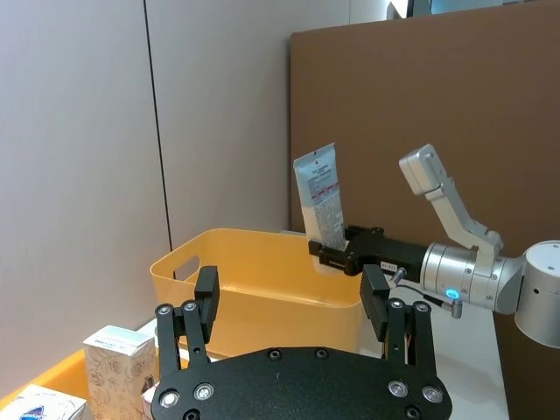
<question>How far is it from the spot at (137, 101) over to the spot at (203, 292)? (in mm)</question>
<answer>410 mm</answer>
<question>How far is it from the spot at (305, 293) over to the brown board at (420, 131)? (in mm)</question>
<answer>434 mm</answer>
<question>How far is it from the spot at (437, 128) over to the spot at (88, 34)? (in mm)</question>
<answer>654 mm</answer>
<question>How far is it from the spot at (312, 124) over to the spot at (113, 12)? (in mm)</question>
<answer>526 mm</answer>
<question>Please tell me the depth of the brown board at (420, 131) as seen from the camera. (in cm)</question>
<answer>75.0 cm</answer>
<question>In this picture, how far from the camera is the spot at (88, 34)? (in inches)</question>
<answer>16.3 in</answer>
